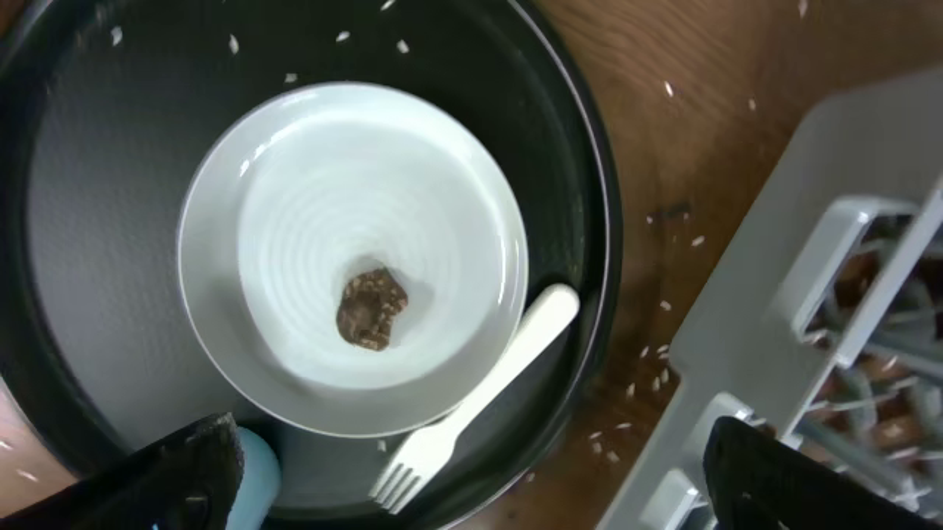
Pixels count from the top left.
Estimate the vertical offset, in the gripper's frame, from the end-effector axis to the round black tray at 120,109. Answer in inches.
Move the gripper 1.6 inches up.

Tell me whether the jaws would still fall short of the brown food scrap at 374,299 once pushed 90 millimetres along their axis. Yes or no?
Yes

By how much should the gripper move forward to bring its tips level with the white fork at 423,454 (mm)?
Around 131 millimetres forward.

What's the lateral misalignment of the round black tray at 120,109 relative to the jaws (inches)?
About 7.8 inches to the left, I think.

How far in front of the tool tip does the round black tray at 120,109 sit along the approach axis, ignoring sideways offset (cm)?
Approximately 20.7 centimetres.

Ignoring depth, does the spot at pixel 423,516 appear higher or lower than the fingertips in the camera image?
In the camera image, the spot at pixel 423,516 appears lower than the fingertips.

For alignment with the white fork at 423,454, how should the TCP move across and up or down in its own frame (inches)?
Aligning the claw with the white fork at 423,454 in gripper coordinates takes 1.0 inches to the left and 5.5 inches down.

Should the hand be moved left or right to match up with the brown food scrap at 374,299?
Confirmed: left.

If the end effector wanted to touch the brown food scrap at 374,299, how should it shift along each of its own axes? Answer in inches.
Shift 2.0 inches to the left, 2.0 inches down and 5.9 inches forward.

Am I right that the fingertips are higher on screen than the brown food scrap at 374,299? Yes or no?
No.

